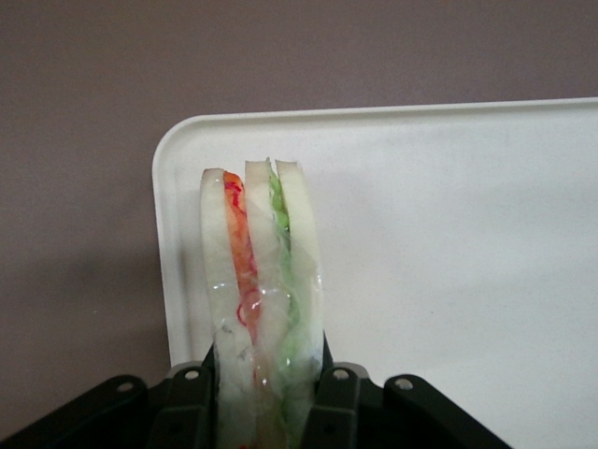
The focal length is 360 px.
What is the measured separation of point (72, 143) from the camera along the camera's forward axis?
22.5 centimetres

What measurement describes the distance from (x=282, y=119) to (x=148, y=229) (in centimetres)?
11.1

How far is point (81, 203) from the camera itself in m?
0.228

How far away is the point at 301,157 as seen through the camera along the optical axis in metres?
0.233

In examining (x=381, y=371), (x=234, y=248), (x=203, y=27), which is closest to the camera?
(x=234, y=248)

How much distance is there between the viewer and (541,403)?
10.22 inches

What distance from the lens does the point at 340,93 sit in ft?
0.768

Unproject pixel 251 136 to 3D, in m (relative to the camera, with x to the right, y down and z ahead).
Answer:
(-0.031, -0.059, 0.229)

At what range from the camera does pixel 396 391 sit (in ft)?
0.346

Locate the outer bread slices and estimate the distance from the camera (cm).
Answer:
[263,310], 12.4 cm

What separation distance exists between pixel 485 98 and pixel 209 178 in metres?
0.196

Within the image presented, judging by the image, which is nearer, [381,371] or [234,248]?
[234,248]

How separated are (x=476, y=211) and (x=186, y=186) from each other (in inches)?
7.58

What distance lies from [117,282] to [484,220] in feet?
0.812

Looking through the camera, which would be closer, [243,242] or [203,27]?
[243,242]

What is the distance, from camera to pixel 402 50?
0.235 meters

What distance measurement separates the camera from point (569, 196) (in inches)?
9.82

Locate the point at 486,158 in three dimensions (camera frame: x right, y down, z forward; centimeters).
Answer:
(12.4, -4.8, 24.3)
